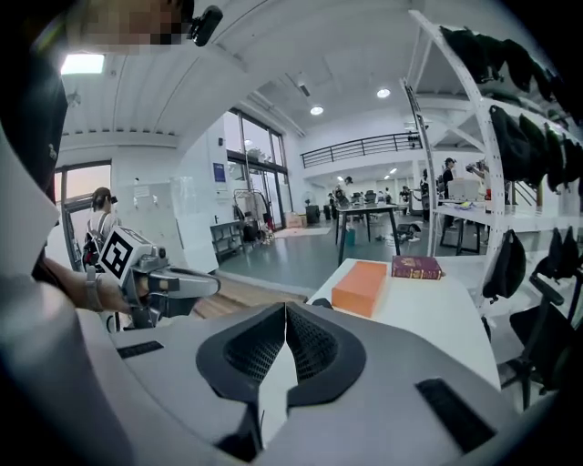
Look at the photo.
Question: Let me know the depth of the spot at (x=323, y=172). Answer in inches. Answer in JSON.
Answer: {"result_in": 237.1}

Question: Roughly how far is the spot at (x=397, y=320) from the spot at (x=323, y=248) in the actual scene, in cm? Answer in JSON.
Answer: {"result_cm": 220.4}

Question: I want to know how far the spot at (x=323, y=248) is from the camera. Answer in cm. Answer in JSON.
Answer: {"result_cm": 249.0}

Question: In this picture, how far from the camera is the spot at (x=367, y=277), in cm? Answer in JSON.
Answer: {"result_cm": 45.6}

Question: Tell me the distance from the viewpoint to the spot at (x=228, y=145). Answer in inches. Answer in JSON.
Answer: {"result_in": 126.6}

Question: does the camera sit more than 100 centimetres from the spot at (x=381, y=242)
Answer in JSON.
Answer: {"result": true}

